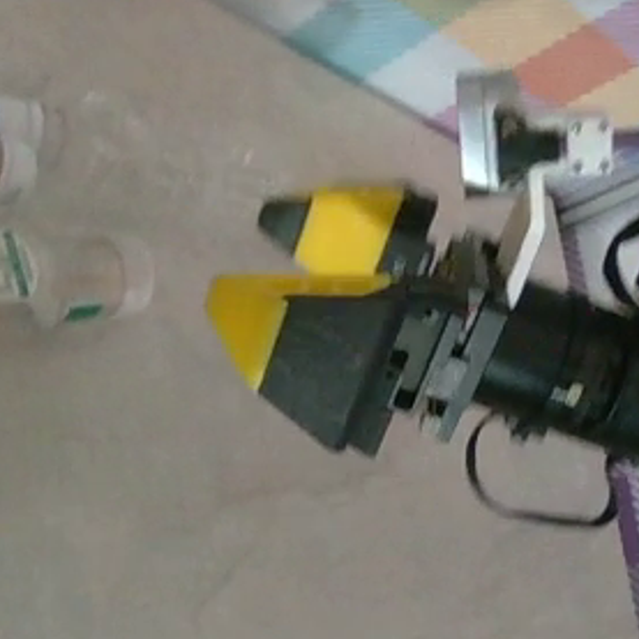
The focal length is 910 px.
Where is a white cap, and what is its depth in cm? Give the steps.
Position in the image: (139, 268)
Opposite edges: (129, 235), (134, 311)
Apparent span = √((134 − 129)² + (311 − 235)²) = 76 px
Real span ≈ 3.7 cm
Distance = focal length × real span ÷ apparent span = 910 × 3.7 ÷ 76 = 44.3 cm
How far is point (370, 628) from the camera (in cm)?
54.6
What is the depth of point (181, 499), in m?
0.47
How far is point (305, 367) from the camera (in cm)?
29.5
